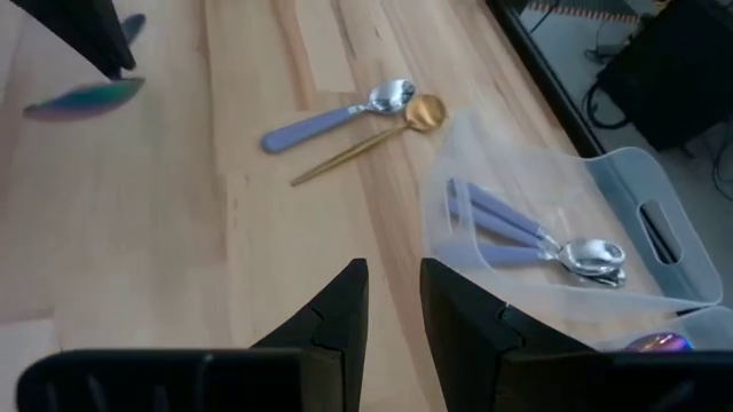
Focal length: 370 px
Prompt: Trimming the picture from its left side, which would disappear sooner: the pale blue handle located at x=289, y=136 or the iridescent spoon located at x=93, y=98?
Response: the iridescent spoon

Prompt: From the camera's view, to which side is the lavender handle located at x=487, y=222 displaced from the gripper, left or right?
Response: right

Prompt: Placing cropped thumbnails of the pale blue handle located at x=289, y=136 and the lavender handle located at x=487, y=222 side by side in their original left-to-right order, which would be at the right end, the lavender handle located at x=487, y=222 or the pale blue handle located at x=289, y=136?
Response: the lavender handle

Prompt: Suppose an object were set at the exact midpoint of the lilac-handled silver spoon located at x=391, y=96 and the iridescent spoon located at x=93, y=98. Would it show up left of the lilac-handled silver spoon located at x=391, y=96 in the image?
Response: yes

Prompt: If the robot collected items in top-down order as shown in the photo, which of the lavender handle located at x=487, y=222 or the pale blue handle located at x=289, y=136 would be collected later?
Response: the lavender handle

